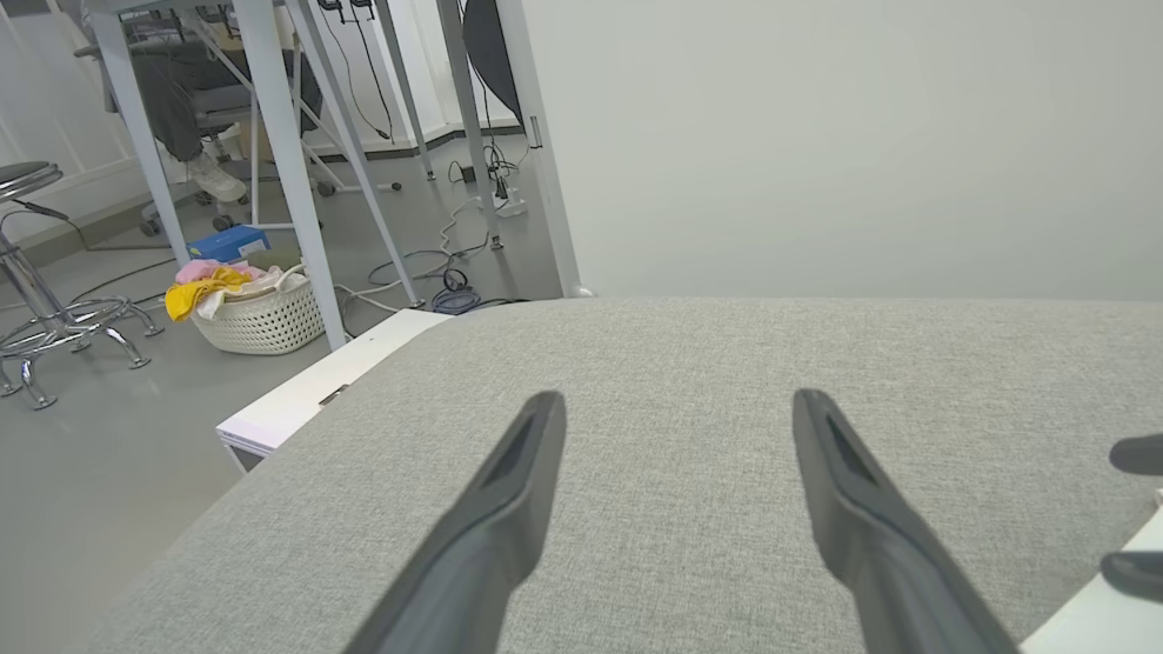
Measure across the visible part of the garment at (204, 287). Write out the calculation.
Real size ~ 16.5 cm
Opposite edges: (167, 309), (238, 269)
Size in the image = sqrt((238 - 167)**2 + (309 - 269)**2) = 81 px
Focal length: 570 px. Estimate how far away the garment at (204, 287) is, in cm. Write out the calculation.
Distance from the camera = focal length * real size / size in the image = 570 * 16.5 / 81 = 116.1 cm
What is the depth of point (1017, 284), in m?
0.598
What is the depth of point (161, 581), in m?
0.273
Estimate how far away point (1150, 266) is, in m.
0.552
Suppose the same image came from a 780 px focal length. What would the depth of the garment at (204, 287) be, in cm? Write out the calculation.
Distance from the camera = focal length * real size / size in the image = 780 * 16.5 / 81 = 158.9 cm
